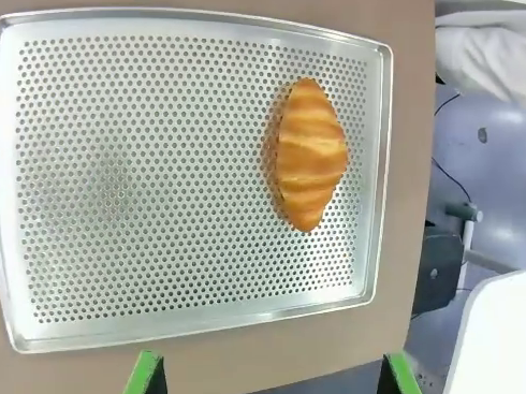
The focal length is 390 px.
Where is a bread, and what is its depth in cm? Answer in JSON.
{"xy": [310, 164], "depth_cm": 34.1}
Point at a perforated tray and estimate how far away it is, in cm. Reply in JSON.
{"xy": [139, 229], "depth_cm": 33.8}
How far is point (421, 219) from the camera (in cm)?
47.6
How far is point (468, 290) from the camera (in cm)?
193.4
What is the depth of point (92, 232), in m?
0.322
